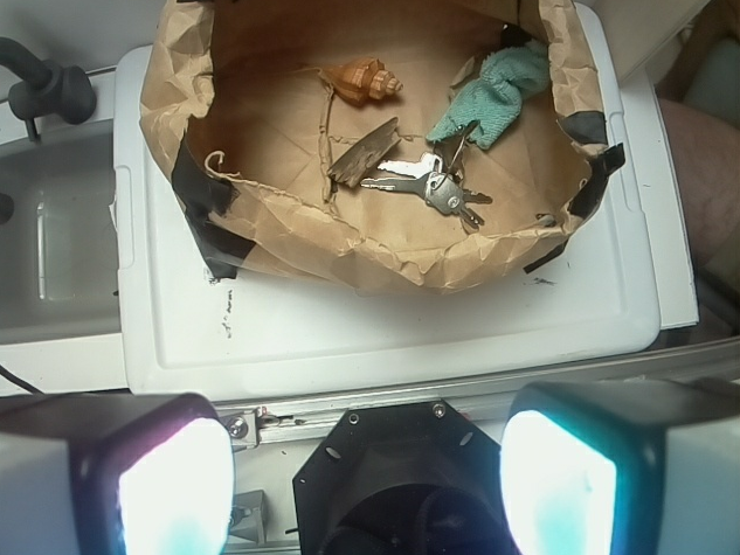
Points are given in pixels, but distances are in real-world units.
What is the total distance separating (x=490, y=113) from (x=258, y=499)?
12.88 inches

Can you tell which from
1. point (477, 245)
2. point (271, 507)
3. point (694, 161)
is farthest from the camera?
point (694, 161)

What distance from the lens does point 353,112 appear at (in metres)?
0.302

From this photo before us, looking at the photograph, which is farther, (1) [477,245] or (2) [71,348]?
(2) [71,348]

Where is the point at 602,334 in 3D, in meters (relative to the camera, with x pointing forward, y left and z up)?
(0.286, -0.173, -0.042)

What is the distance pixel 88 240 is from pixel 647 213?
0.454m

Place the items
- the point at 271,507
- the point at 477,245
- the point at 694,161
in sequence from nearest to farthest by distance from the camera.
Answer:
the point at 477,245 < the point at 271,507 < the point at 694,161

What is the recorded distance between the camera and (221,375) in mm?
275

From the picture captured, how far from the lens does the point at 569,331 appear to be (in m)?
0.285

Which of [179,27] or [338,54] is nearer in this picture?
[179,27]

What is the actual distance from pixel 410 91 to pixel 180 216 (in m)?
0.205

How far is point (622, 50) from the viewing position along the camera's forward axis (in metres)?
0.291

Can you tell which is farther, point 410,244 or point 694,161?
point 694,161

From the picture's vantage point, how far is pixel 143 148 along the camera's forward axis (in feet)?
0.958

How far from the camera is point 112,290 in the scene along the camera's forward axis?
0.293 m

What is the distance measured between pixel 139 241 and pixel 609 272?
359mm

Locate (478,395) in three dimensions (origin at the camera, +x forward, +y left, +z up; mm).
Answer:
(280, -79, -86)

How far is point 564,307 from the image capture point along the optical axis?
0.288 metres

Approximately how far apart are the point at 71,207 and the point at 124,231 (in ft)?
0.236

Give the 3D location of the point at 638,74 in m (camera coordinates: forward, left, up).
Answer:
(0.310, -0.226, 0.171)

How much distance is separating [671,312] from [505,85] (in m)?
0.214

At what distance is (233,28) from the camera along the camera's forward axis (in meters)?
0.253

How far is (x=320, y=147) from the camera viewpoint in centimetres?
29.5
